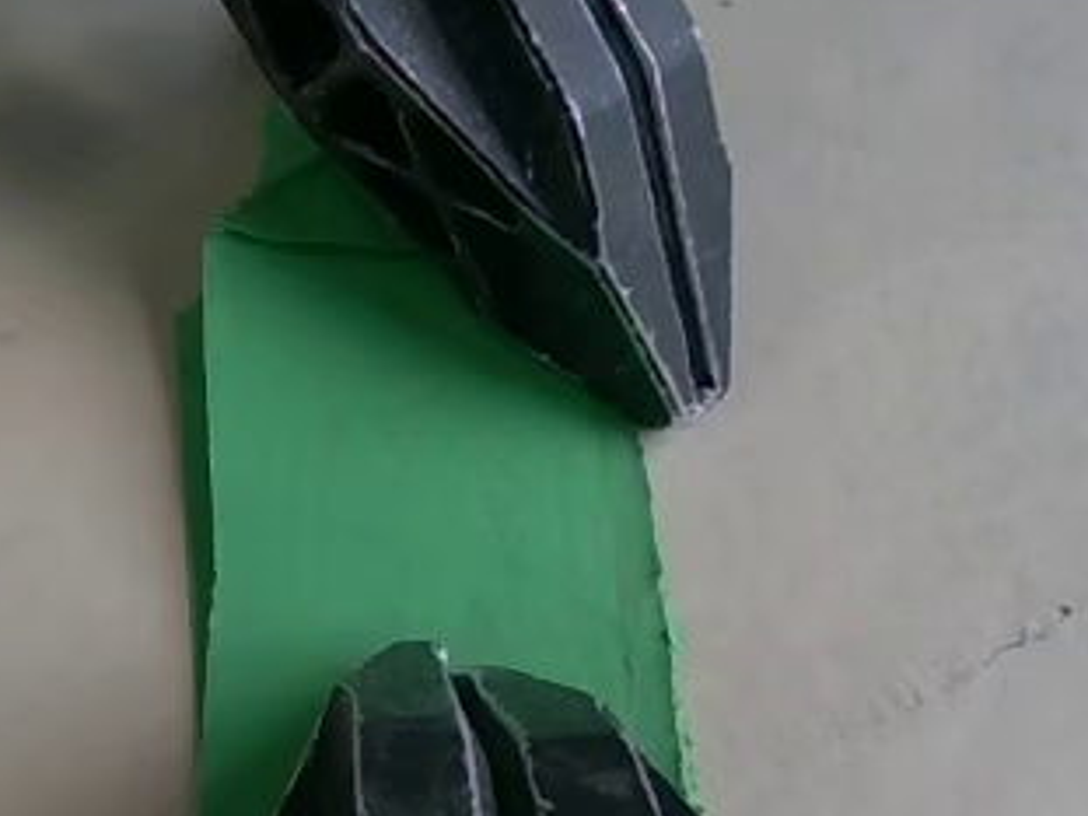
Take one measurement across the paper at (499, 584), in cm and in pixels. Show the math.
Physical span ≈ 3.9 cm
Opposite edges: (198, 586), (667, 584)
Span in the image = √((667 - 198)² + (586 - 584)²) = 469 px
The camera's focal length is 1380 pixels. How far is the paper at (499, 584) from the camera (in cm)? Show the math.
Depth = focal length × physical span / span in the image = 1380 × 3.9 / 469 = 11.5 cm
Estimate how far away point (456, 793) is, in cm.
7.3
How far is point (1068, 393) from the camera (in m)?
0.114
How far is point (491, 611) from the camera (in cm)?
10.9
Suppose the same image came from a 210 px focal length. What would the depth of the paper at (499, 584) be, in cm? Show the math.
Depth = focal length × physical span / span in the image = 210 × 3.9 / 469 = 1.7 cm
